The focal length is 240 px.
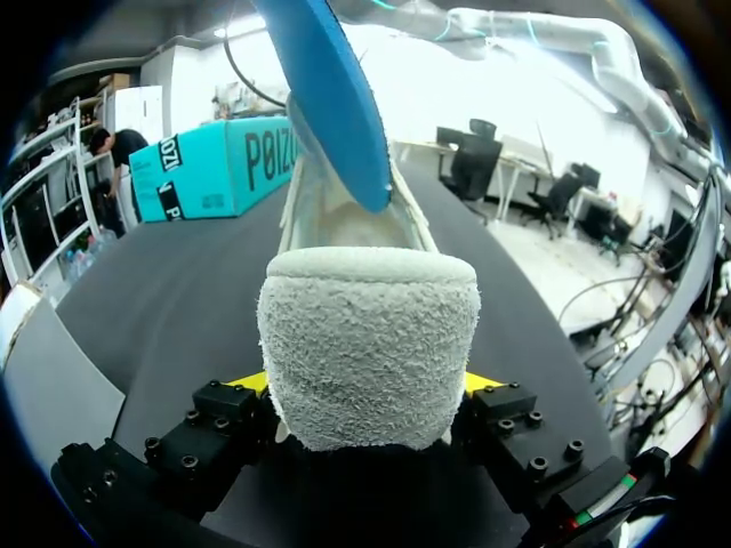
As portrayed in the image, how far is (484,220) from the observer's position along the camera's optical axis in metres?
2.401

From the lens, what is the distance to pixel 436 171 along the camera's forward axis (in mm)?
2646

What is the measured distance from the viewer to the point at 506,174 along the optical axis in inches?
99.52

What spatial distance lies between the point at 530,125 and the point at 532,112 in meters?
0.221

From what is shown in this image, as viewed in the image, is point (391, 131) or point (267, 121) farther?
point (391, 131)

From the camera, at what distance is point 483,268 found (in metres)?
0.256

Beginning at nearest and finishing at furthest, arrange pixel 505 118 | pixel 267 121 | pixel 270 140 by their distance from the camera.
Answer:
1. pixel 267 121
2. pixel 270 140
3. pixel 505 118

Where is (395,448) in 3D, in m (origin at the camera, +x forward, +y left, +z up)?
(0.061, -0.009, -0.051)

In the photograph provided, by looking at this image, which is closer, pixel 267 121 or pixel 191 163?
pixel 191 163

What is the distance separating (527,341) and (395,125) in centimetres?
307.4

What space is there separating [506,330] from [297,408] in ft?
0.604

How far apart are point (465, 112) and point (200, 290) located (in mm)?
3402

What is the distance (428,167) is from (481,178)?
0.915 meters

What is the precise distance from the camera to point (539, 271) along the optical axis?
1709 millimetres

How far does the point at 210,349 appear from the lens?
14.5 cm

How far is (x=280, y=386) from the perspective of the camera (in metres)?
0.061

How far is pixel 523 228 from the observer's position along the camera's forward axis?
244.4 centimetres

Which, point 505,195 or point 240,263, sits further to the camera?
point 505,195

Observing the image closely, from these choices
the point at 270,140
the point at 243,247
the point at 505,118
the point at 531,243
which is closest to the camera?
the point at 243,247

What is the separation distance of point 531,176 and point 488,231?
132.15 inches

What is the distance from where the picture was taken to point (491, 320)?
19.0 centimetres

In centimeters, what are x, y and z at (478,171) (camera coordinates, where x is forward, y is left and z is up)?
(189.4, -101.6, 100.4)

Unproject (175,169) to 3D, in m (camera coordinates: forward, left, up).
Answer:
(0.276, 0.322, 0.187)
